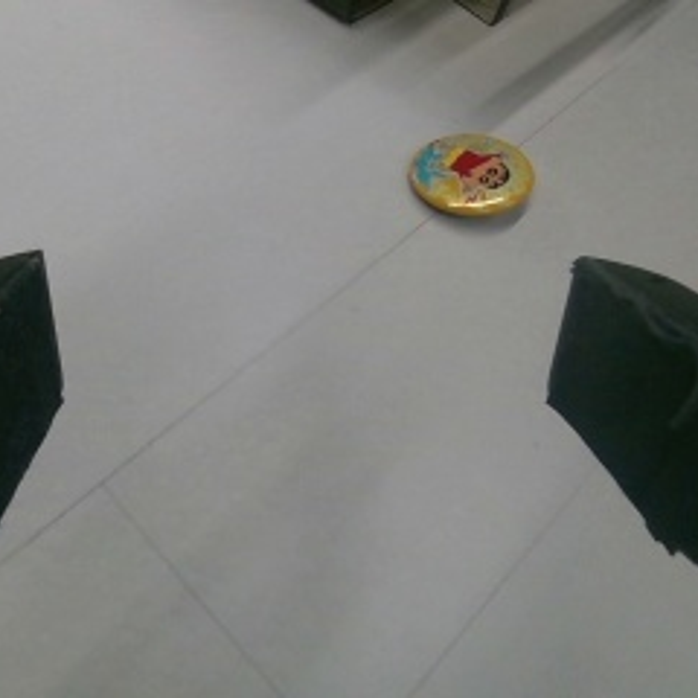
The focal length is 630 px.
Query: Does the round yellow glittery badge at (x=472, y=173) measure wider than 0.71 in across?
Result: yes
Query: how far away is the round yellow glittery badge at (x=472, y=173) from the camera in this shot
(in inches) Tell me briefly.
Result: Maybe 9 in.
